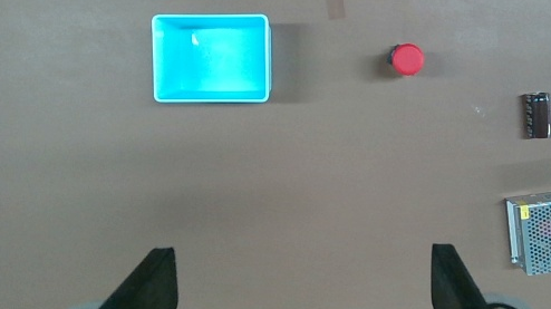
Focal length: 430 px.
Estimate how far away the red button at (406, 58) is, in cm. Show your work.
True size ≈ 4.2 cm
Edges: (394, 46), (419, 71)
Size in the image = √((419 − 394)² + (71 − 46)²) = 35 px
Distance = focal length × true size ÷ size in the image = 430 × 4.2 ÷ 35 = 51.6 cm
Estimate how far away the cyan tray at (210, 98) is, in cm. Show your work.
True size ≈ 15.3 cm
Edges: (152, 58), (270, 58)
Size in the image = 270 − 152 = 118 px
Distance = focal length × true size ÷ size in the image = 430 × 15.3 ÷ 118 = 55.8 cm
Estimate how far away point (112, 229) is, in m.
0.620
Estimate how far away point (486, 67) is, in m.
0.606
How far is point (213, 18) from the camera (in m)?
0.542
